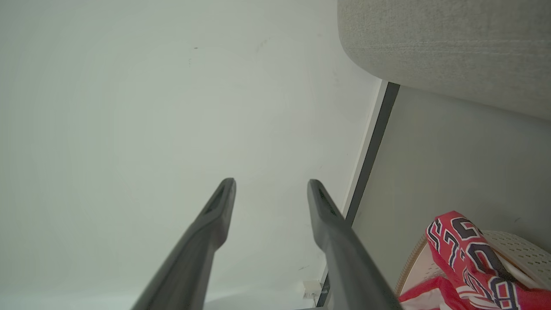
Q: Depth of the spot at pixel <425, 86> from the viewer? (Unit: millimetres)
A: 262
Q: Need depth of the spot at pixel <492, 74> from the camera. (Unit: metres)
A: 0.160
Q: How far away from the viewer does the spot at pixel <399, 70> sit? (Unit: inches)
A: 10.7
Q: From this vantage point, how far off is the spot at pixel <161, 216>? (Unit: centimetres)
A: 74.8
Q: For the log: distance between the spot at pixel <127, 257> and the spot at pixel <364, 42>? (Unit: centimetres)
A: 103.7
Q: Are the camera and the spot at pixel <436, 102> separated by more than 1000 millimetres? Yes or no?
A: No
